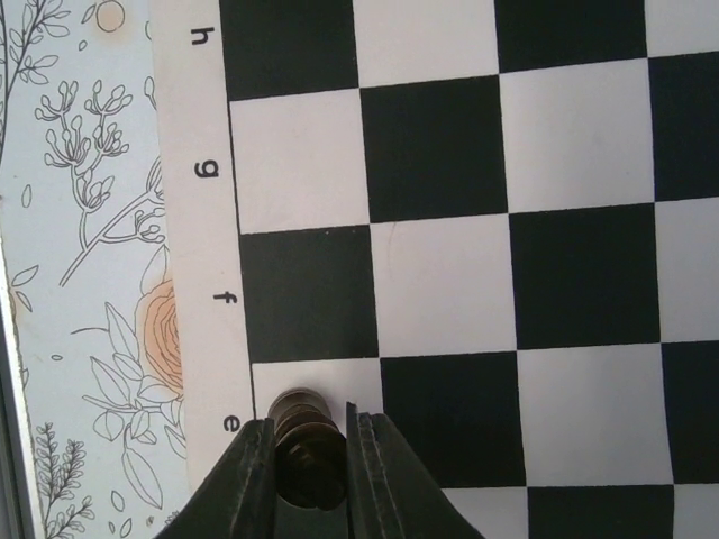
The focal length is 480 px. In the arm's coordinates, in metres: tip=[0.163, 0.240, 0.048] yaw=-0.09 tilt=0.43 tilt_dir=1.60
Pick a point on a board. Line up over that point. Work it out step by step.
Board: at (473, 176)
Where the gripper would land: (328, 391)
Error right in the picture ~ 0.040 m
Error up in the picture ~ 0.060 m
Picture right, in the arm's axes = (cos(yaw), sin(yaw)) = (cos(-0.09), sin(-0.09)) = (0.996, -0.090)
Picture up, in the arm's axes = (-sin(yaw), cos(yaw)) = (0.090, 0.996)
Move = error right * picture right + error up * picture up = 0.040 * (0.996, -0.090) + 0.060 * (0.090, 0.996) = (0.045, 0.056) m
Target = tip + move = (0.163, 0.240) + (0.045, 0.056) = (0.208, 0.296) m
Length of the move = sqrt(0.045**2 + 0.056**2) = 0.072 m
Lined up to begin with (within 0.02 m)? 0.072 >= 0.02, so no
